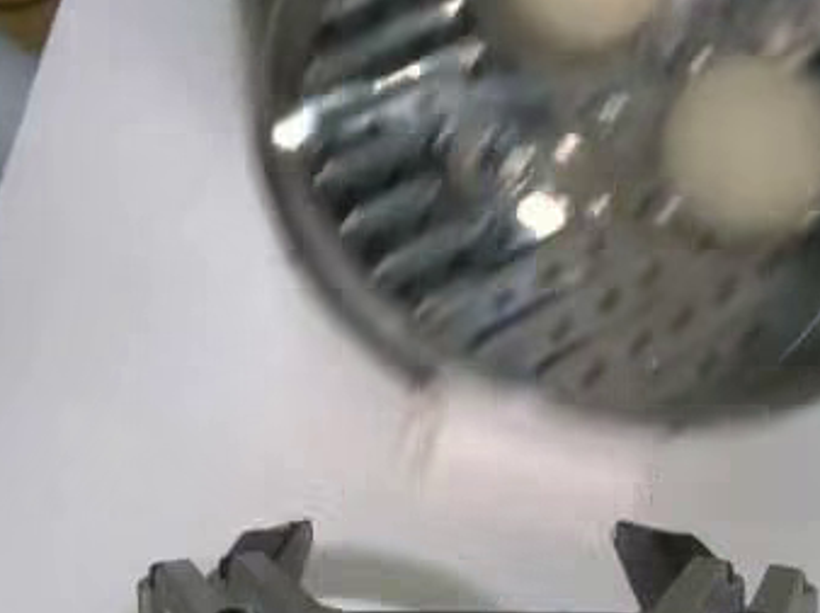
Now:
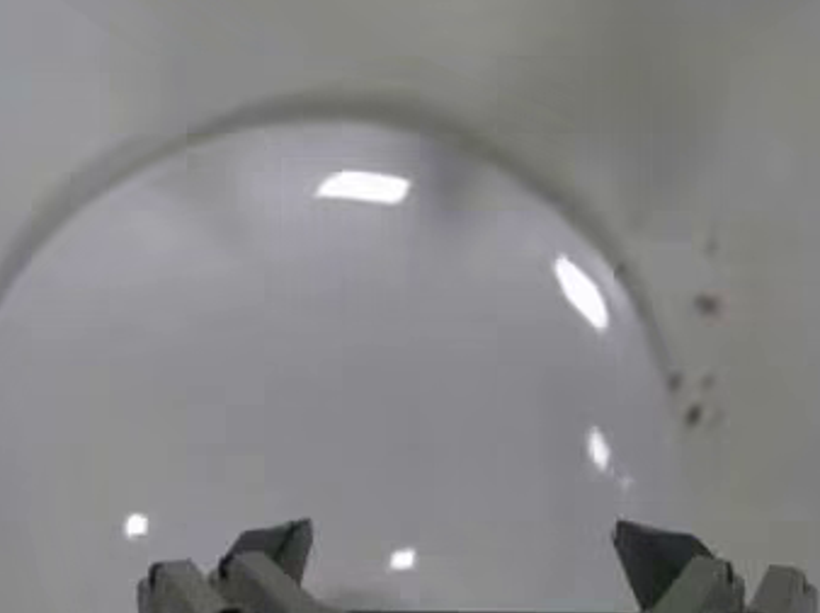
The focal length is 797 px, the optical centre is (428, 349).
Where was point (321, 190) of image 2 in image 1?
out of view
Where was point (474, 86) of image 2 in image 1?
[466, 543]
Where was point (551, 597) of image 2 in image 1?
out of view
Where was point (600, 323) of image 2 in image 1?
out of view
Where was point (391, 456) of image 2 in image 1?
out of view
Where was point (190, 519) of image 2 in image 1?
out of view
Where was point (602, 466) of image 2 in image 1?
out of view
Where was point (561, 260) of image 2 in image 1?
out of view
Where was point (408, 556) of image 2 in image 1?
out of view
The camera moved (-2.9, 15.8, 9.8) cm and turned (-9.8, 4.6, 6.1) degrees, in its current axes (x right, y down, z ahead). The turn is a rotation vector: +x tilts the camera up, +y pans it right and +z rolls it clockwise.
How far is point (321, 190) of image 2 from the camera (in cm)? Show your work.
In image 1: out of view, so can't triangulate
Estimated depth ≈ 34.9 cm
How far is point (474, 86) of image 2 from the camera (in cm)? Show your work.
In image 1: (466, 543)
Lens distortion: small
Corrected for the turn = (466, 543) rotated by (9.8, -4.6, -6.1) degrees = (414, 401)
Parallax in y = 401 − 86 = 315 px
Pixels from centre = 401 − 349 = 52 px
Depth = (focal length × move down − pixels from centre × move ahead) ÷ parallax = (797 × 15.8 − 52 × 9.8) ÷ 315 = (12592.6 − 509.6) ÷ 315 = 12083 ÷ 315 = 38.4 cm
